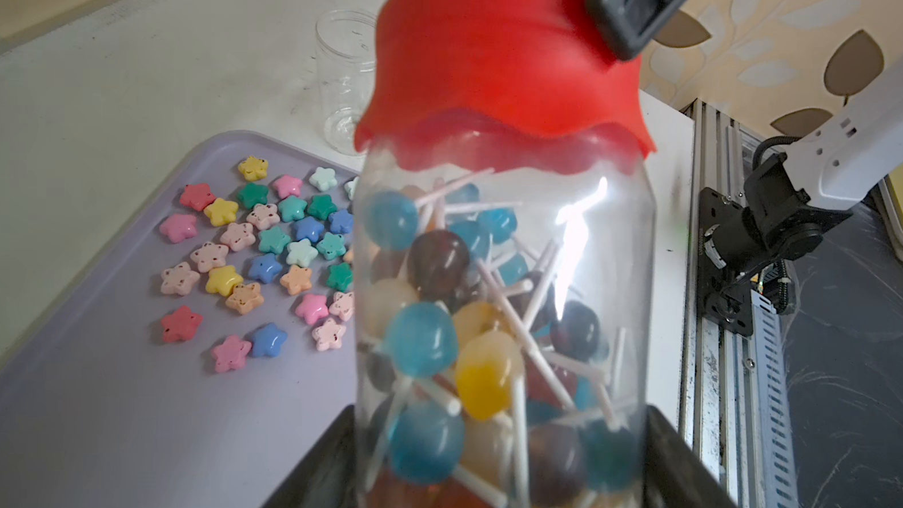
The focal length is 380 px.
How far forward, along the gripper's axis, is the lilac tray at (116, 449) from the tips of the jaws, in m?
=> 0.087
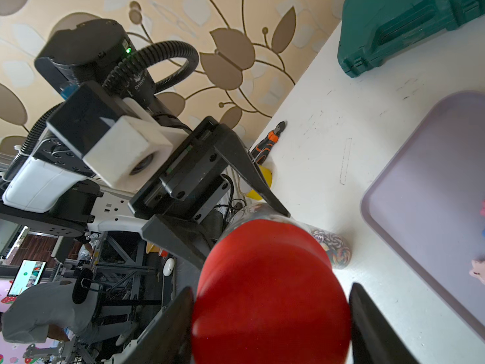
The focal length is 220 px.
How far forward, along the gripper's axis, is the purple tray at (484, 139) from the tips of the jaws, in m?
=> 0.202
